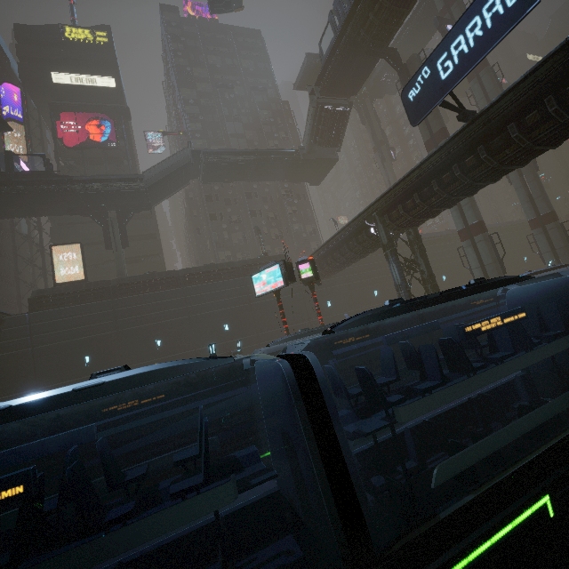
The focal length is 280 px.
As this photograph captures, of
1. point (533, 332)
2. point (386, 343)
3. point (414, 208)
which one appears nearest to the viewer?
point (386, 343)

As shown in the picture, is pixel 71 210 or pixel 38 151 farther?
pixel 38 151

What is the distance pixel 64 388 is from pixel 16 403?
0.51 m

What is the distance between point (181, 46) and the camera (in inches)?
1817

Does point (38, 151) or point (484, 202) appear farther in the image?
point (484, 202)

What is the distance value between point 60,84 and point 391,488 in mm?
55961

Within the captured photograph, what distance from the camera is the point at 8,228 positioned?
35312 mm

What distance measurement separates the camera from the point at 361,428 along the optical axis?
15.8ft

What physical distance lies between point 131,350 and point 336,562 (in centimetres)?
2552

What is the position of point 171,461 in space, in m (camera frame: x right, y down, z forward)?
(-2.06, 3.22, 5.16)

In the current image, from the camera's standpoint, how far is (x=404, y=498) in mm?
4516

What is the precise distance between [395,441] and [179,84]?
2154 inches

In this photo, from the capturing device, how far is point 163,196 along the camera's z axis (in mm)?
33562

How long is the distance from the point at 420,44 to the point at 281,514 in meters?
57.9

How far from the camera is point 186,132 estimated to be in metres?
43.2

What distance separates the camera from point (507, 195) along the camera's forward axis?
6950 centimetres

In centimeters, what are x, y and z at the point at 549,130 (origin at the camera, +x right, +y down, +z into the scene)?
(1044, -607, 1119)

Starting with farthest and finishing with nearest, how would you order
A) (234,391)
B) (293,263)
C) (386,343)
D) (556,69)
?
(293,263) → (234,391) → (556,69) → (386,343)

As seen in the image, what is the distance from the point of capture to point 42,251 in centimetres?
3394

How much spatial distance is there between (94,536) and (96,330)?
24.2 meters

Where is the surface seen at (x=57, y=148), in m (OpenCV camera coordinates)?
(-28.52, -17.13, 35.72)

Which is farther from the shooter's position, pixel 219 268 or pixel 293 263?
pixel 293 263

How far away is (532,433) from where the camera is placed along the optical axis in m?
5.90
